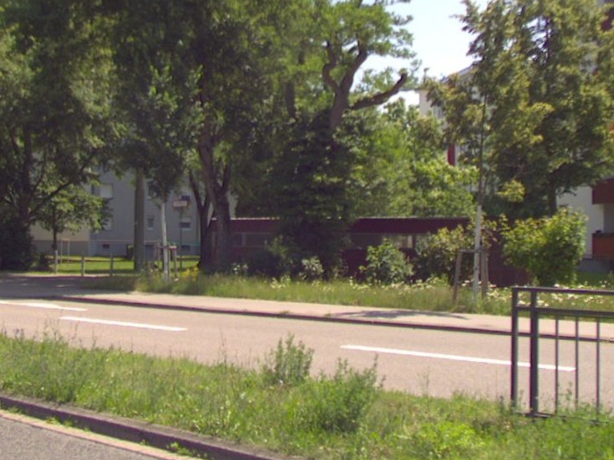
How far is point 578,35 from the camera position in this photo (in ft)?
93.4

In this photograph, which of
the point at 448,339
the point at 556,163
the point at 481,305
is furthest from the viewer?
the point at 556,163

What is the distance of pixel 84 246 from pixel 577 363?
6180 centimetres

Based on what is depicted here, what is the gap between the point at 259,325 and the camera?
1451 cm

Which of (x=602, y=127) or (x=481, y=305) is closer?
(x=481, y=305)

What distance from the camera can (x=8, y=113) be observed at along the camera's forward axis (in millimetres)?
31053

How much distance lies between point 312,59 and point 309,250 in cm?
586

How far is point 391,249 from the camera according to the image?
24306 millimetres

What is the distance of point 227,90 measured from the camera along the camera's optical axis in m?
30.0

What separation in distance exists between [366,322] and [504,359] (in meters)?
5.42

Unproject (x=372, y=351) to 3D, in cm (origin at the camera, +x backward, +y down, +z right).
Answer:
(-1088, 150, 81)

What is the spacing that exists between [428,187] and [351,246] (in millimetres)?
44907

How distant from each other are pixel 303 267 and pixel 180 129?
6.30 m

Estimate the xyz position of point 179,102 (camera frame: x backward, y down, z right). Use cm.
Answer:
(-2283, -340, -352)

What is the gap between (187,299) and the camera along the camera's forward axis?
65.5 feet

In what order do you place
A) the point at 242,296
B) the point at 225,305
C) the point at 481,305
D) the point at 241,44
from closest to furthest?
the point at 481,305 < the point at 225,305 < the point at 242,296 < the point at 241,44

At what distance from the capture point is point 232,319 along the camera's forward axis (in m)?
15.8

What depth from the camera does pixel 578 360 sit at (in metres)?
10.3

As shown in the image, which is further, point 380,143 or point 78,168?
point 78,168

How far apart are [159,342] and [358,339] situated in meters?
2.99

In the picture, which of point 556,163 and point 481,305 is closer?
point 481,305

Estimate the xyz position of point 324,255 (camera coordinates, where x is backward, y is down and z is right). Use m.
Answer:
(-26.91, 0.78, 0.52)

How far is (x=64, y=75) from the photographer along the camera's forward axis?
3218cm
